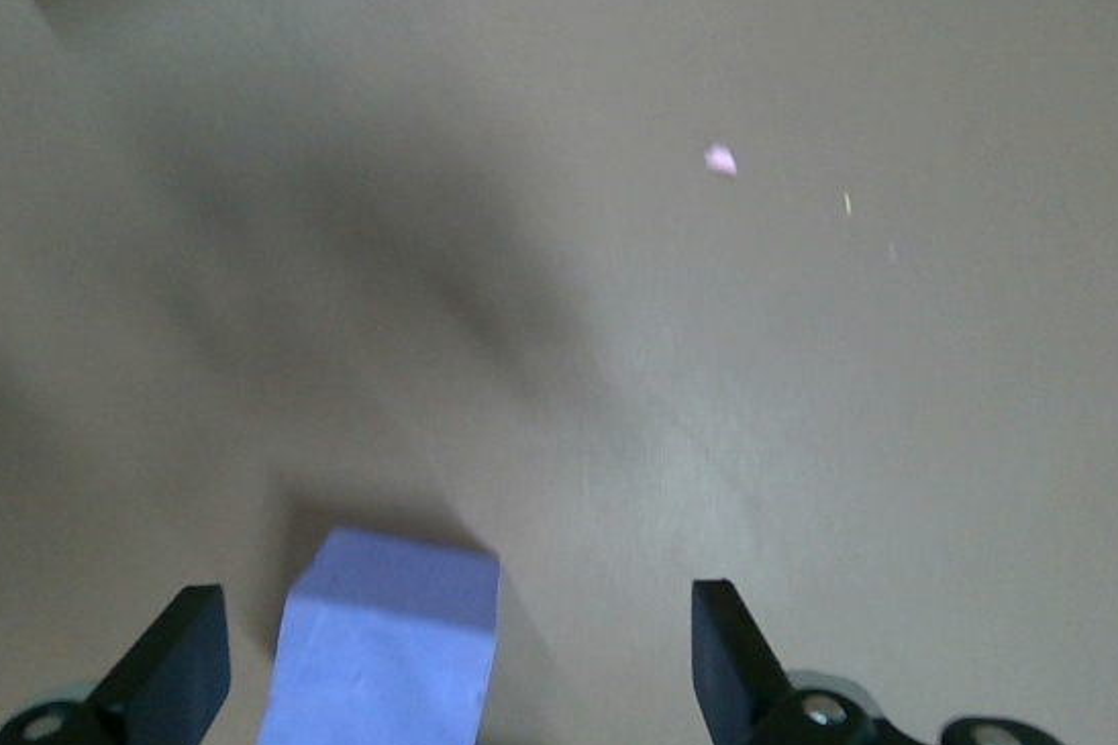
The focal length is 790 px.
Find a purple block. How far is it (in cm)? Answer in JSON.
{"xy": [382, 678], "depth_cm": 22.4}
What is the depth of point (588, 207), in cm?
26.9
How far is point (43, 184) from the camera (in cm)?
26.7
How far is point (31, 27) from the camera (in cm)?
26.5
